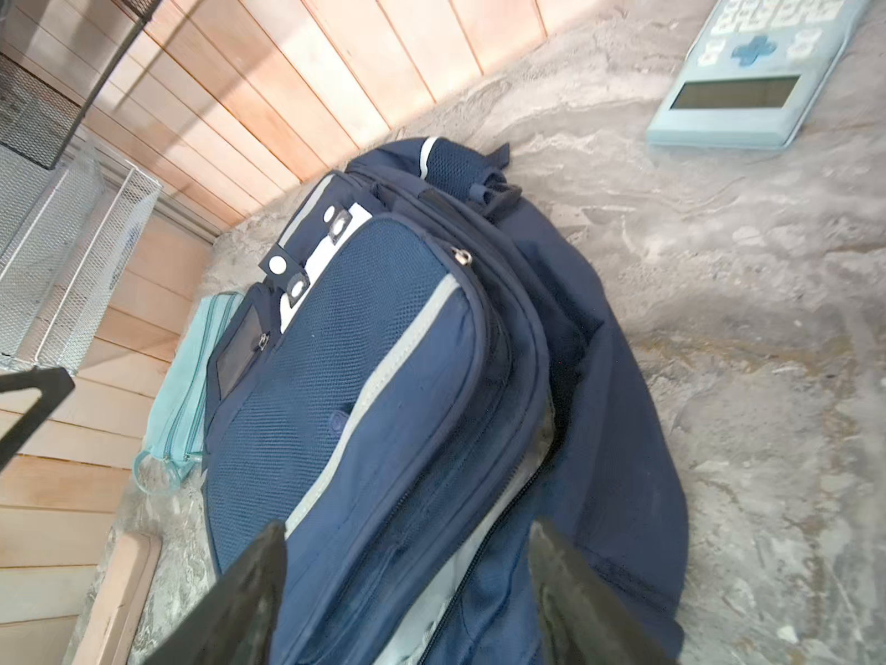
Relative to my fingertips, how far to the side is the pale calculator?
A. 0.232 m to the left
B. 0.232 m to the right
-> B
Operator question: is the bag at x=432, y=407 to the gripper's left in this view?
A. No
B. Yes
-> A
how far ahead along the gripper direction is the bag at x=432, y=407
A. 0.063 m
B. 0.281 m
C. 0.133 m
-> A
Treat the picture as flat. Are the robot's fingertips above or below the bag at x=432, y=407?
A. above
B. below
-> B
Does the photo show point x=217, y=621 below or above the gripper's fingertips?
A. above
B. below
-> B
